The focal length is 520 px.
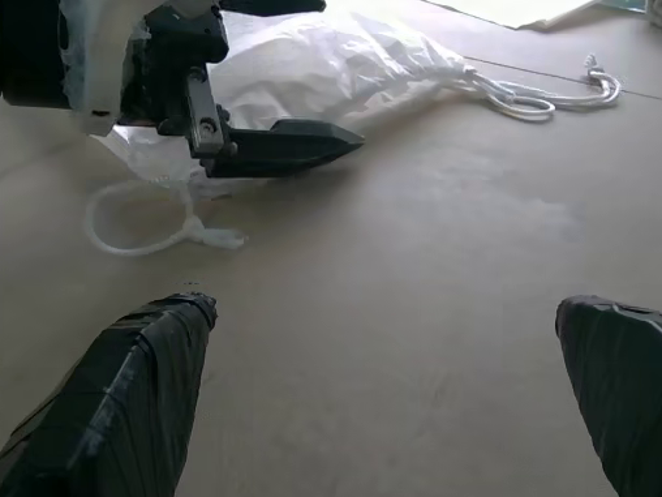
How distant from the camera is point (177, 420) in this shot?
8.1cm

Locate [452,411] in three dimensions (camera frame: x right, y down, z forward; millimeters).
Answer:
(37, 49, 153)

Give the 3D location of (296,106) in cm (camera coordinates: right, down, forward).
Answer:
(-1.7, -6.9, 25.0)

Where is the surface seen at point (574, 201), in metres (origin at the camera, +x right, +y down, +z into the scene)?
(0.113, -0.022, 0.239)

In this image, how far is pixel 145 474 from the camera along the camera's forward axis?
0.220 feet

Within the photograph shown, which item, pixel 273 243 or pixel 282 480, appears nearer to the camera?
pixel 282 480

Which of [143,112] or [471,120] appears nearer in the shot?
[143,112]

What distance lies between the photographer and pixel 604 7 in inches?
18.70

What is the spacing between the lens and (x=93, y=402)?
60 mm

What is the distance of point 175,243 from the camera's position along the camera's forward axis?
0.689 ft

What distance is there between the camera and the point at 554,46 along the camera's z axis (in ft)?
1.310

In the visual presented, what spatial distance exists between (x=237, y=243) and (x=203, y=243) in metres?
0.014

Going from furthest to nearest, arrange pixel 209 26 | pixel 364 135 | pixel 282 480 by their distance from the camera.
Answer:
1. pixel 364 135
2. pixel 209 26
3. pixel 282 480

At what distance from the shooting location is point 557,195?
0.797 feet

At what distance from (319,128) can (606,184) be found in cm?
14.2

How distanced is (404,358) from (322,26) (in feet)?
0.635

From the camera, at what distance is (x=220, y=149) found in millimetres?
203

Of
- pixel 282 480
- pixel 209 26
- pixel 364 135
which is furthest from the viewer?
pixel 364 135

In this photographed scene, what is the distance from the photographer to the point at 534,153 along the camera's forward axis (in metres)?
0.273

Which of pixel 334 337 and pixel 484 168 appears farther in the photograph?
pixel 484 168

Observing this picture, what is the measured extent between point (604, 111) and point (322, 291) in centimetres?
23.0

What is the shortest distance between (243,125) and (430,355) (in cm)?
13.3
